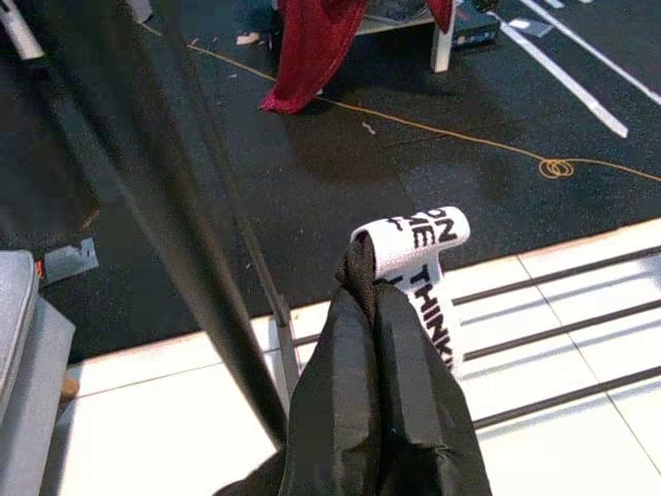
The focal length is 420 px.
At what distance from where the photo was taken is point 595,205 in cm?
102.4

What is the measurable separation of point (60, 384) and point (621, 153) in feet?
4.519

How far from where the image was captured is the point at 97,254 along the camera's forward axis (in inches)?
39.74

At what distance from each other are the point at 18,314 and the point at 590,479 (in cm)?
89.6

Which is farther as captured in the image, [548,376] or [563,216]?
[563,216]

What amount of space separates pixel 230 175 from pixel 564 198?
88.5cm

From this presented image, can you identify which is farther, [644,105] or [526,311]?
[644,105]

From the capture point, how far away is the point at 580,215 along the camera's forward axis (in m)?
1.009

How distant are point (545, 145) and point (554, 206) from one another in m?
0.229

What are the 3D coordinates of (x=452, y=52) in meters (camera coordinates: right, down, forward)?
(0.413, -0.689, 1.467)

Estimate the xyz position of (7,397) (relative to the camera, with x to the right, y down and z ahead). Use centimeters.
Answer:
(-40.5, 18.5, 51.5)

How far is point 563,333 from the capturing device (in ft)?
2.653

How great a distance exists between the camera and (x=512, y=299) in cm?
88.8

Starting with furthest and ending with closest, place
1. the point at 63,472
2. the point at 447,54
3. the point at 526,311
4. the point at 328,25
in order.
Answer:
the point at 447,54 → the point at 328,25 → the point at 526,311 → the point at 63,472

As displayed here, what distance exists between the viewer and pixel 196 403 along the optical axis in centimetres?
78.1

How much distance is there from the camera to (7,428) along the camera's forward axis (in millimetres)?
517

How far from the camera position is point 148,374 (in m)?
0.822
